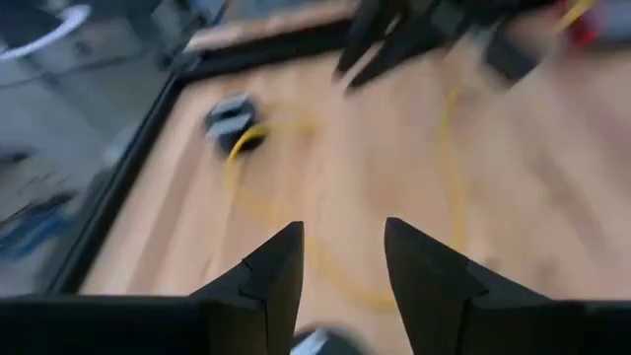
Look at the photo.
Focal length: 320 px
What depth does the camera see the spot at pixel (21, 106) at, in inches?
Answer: It's 98.8 in away.
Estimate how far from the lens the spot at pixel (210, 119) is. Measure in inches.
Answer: I'd say 14.3 in.
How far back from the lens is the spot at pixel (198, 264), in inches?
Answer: About 11.2 in from the camera.
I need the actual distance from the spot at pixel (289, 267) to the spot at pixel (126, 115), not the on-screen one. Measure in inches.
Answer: About 91.3 in, straight-line.
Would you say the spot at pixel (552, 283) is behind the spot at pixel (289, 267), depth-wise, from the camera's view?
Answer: yes
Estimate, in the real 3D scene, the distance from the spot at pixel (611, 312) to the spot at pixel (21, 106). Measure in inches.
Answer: About 137.4 in, straight-line.
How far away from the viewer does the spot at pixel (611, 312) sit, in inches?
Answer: It's roughly 1.3 in from the lens.
